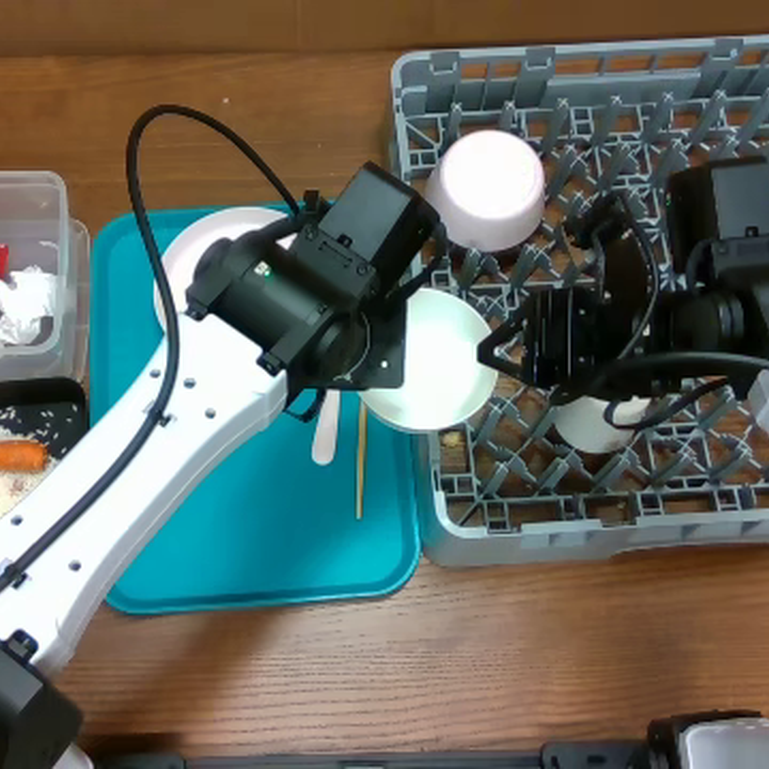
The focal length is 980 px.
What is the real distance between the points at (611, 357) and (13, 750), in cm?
43.1
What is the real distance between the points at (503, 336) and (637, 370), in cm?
10.5
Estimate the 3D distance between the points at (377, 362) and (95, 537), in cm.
28.1
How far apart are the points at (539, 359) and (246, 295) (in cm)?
25.6
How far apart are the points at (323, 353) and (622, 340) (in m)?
0.241
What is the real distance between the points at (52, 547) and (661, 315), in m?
0.408
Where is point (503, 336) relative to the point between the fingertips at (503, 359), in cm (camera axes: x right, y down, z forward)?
-0.8, -1.6, -4.2
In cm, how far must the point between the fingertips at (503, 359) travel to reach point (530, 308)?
8.3
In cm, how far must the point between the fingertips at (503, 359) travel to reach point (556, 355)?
8.7
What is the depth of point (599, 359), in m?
0.648
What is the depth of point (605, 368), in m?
0.648
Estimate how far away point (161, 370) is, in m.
0.465
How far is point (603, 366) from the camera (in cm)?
64.8
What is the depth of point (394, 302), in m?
0.659
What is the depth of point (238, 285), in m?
0.485
